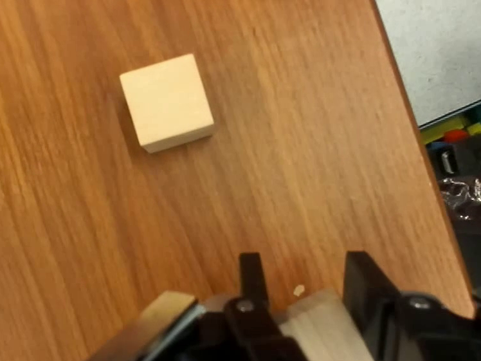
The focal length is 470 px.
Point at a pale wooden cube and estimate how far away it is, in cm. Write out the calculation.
Position in the image: (165, 101)
Opposite edges: (131, 115), (206, 92)
Size in the image = sqrt((206 - 131)^2 + (115 - 92)^2) = 78 px
Real size: about 3.1 cm
Distance from the camera = focal length * real size / size in the image = 470 * 3.1 / 78 = 18.7 cm
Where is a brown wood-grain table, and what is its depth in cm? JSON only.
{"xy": [11, 245], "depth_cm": 22.2}
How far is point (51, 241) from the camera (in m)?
0.222
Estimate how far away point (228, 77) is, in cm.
22.2
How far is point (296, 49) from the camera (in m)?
0.222
